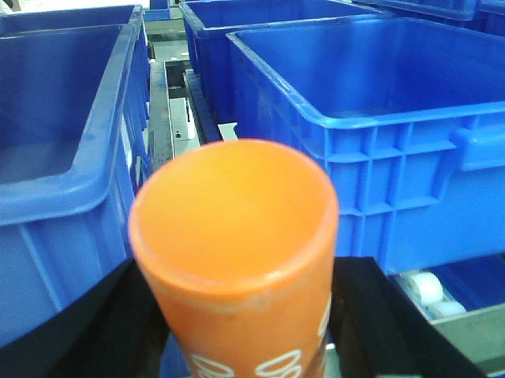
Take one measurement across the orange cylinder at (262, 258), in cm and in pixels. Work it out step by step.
Physical span ≈ 4.0 cm
Edges: (136, 258), (333, 258)
Span in pixels = 333 - 136 = 197 px
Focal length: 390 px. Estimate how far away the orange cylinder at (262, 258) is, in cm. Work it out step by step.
Depth = focal length · physical span / span in pixels = 390 · 4.0 / 197 = 7.9 cm
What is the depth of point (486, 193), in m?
0.33
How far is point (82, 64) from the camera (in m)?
0.62
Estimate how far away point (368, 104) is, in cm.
71.3
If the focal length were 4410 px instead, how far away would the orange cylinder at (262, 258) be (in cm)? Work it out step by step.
Depth = focal length · physical span / span in pixels = 4410 · 4.0 / 197 = 89.5 cm
